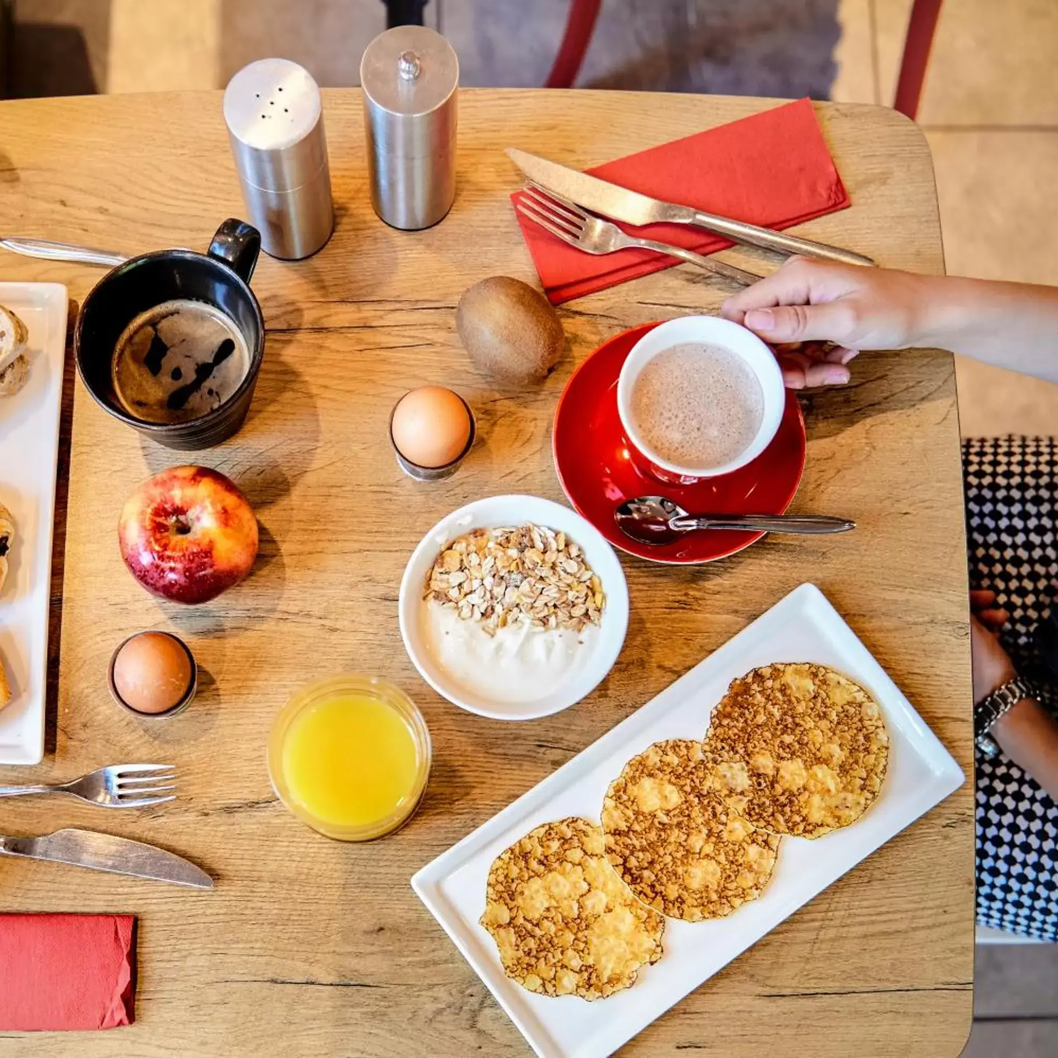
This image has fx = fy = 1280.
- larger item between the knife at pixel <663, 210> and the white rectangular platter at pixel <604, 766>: the white rectangular platter
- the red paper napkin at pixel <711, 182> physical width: 0.071 meters
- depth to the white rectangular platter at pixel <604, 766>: 0.737 meters
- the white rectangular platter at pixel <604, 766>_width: 0.140 meters
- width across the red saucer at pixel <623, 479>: 0.144 meters
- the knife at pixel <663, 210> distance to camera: 0.768 meters
